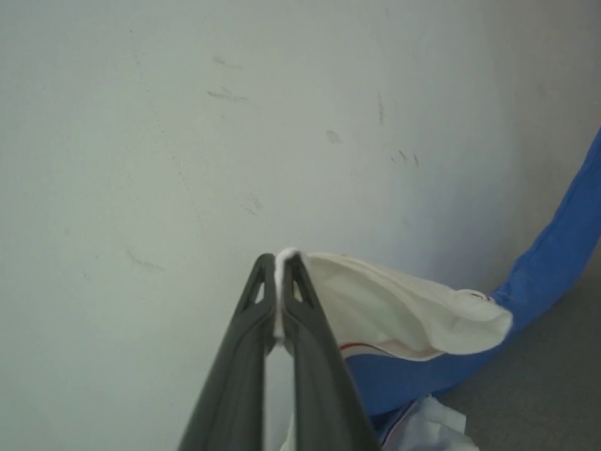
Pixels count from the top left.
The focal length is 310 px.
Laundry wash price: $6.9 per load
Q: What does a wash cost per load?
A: A wash costs $6.9 per load.
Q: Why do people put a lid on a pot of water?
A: A lid traps heat, so the water boils faster.
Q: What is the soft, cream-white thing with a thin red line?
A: A piece of fabric
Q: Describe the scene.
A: A dark gripper pinches a piece of cream-white fabric in front of a large pale surface with scuff marks. A blue band curves along the surface's edge, with a dull grey area beyond it. More whitish fabric is partly visible at the bottom.
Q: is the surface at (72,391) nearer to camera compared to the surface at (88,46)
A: No.
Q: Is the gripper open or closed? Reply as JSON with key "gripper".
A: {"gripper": "closed"}
